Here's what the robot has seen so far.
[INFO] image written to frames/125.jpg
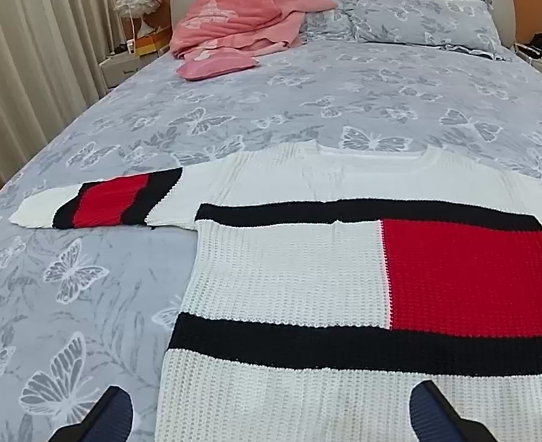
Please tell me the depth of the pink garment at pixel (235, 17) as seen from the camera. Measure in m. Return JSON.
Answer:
{"answer_m": 1.377}
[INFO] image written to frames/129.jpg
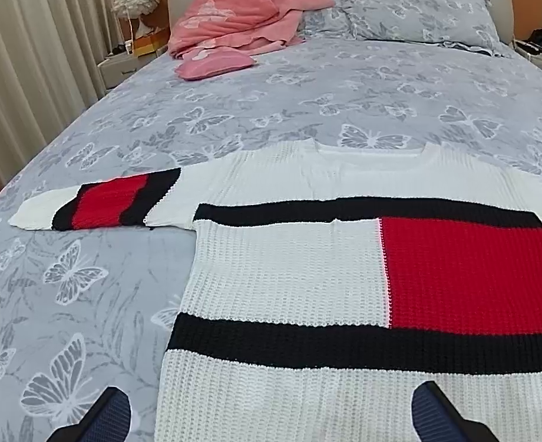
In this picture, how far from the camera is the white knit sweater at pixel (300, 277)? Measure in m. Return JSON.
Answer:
{"answer_m": 0.390}
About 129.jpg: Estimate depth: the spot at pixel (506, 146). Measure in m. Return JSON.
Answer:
{"answer_m": 0.607}
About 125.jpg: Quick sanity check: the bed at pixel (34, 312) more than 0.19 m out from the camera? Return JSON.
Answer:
{"answer": true}
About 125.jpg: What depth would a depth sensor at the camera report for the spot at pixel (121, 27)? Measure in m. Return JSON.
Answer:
{"answer_m": 2.094}
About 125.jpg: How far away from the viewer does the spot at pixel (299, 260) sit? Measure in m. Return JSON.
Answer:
{"answer_m": 0.414}
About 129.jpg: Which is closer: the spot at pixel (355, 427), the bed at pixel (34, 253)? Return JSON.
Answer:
{"answer": "spot at pixel (355, 427)"}
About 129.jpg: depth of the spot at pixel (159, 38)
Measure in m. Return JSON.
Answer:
{"answer_m": 1.910}
